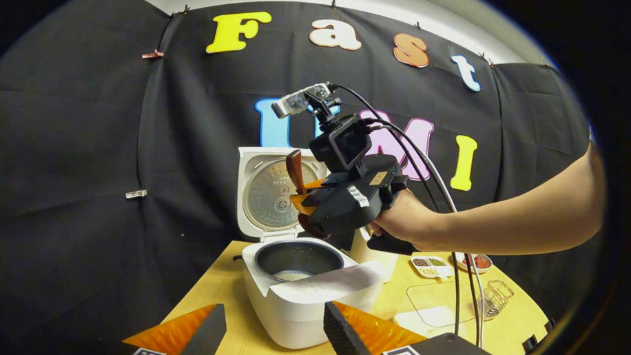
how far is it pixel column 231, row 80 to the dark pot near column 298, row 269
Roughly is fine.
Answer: The distance is about 841 mm.
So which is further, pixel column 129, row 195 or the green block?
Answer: I can't spot any green block.
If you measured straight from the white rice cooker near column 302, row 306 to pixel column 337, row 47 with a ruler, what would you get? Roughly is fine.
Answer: It's about 1037 mm.
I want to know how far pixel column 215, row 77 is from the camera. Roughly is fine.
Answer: Pixel column 215, row 77 sits about 781 mm away.
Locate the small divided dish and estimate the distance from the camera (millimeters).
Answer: column 429, row 265, 689 mm
